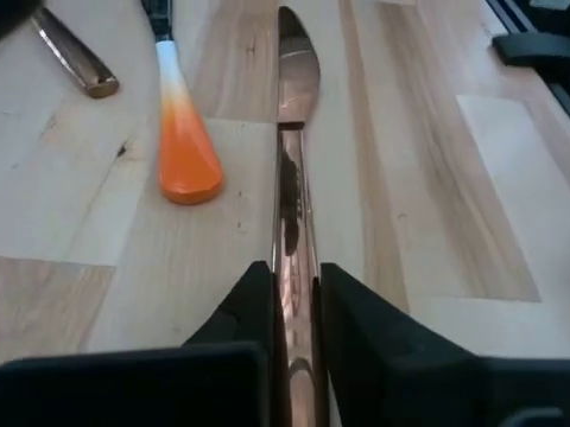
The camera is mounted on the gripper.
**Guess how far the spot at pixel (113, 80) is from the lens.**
0.176 m.

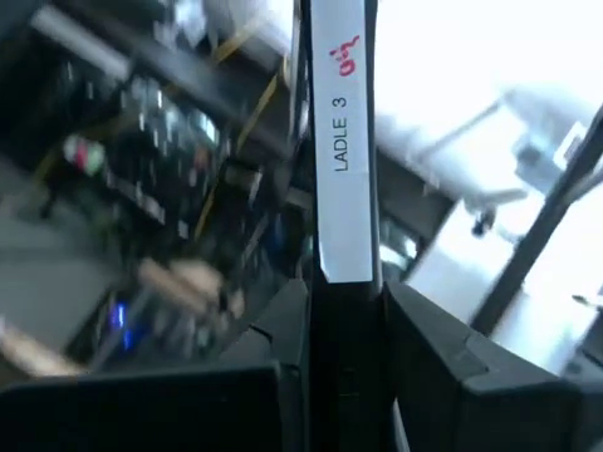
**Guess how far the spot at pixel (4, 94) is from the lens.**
4.677 m.

